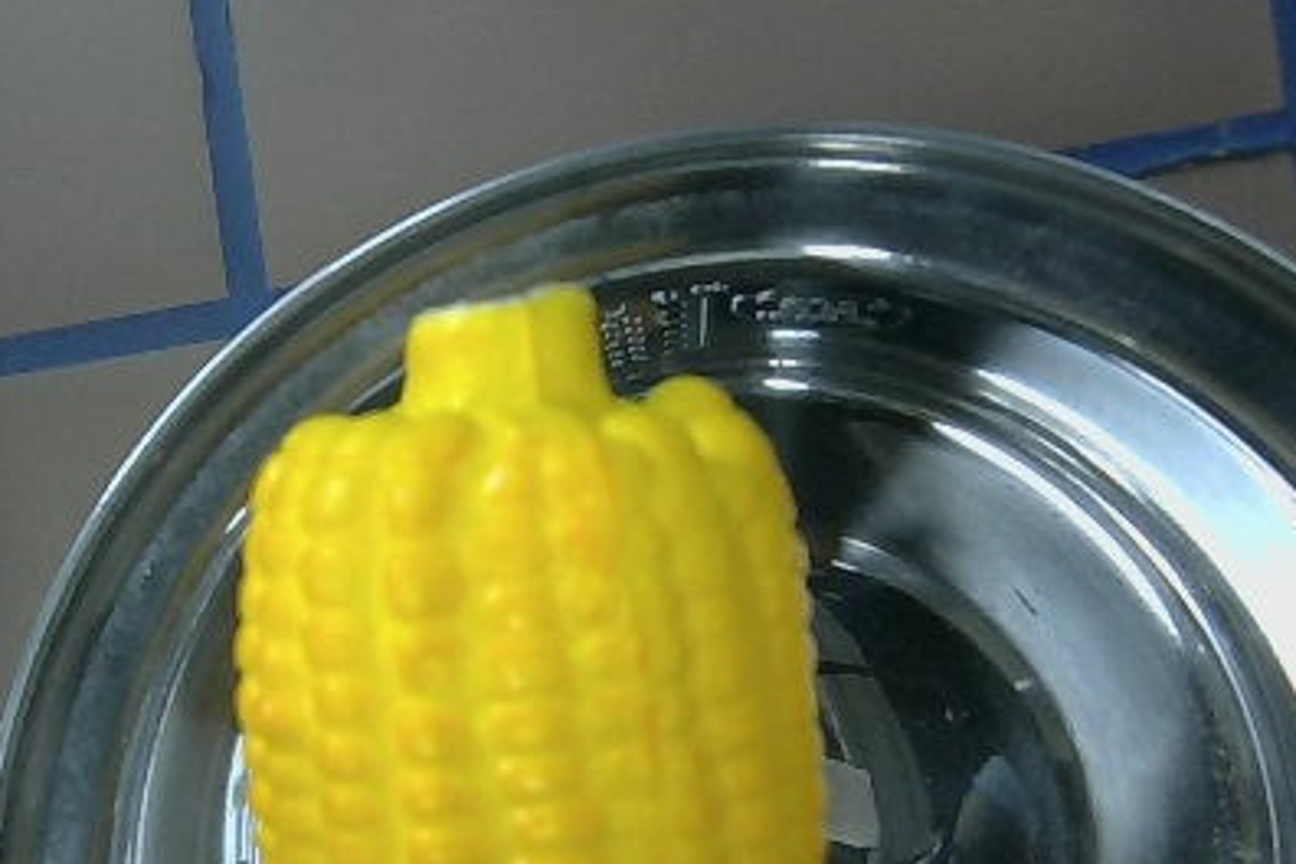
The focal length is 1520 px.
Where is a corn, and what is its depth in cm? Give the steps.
Pixel: (528, 659)
Edges: (259, 849), (820, 800)
Size in pixels = √((820 - 259)² + (849 - 800)²) = 563 px
Physical size ≈ 5.3 cm
Distance = focal length × physical size / size in pixels = 1520 × 5.3 / 563 = 14.3 cm
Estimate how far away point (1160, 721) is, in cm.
27.1
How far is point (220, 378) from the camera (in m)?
0.228
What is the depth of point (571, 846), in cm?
13.2
